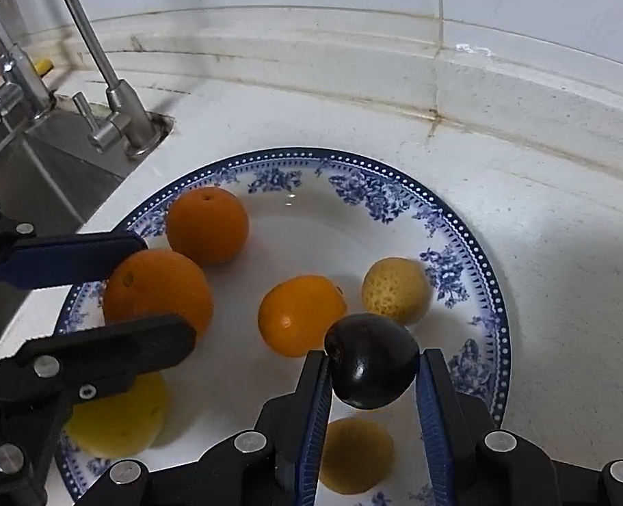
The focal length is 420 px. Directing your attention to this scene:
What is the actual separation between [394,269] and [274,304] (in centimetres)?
4.8

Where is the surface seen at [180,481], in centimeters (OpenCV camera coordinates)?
(-2.8, 4.7, 7.6)

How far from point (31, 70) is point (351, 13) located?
0.428m

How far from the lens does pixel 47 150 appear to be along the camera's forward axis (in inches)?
15.25

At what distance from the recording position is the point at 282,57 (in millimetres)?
278

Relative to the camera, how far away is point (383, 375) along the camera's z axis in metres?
0.109

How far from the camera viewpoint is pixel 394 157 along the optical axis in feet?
0.761

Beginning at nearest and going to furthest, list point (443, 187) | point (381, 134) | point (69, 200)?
point (443, 187) → point (381, 134) → point (69, 200)

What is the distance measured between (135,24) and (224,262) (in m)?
0.305

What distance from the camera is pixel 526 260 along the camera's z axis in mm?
176

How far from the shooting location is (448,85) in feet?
0.725

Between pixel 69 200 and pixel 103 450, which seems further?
pixel 69 200

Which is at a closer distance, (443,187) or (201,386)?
(201,386)

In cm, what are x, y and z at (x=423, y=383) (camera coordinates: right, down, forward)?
(2.9, 3.5, 10.5)

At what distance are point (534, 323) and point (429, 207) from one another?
7.1 centimetres

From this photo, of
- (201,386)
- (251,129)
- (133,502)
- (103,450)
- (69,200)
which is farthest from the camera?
(69,200)

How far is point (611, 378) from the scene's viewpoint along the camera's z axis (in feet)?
0.443

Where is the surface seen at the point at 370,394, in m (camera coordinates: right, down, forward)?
(0.015, 0.039, 0.110)

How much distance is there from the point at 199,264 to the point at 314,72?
6.22 inches

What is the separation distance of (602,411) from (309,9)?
0.916 feet

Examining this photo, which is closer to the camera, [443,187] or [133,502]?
[133,502]

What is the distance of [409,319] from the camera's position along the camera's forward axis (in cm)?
16.0

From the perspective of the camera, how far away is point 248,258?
0.207 metres
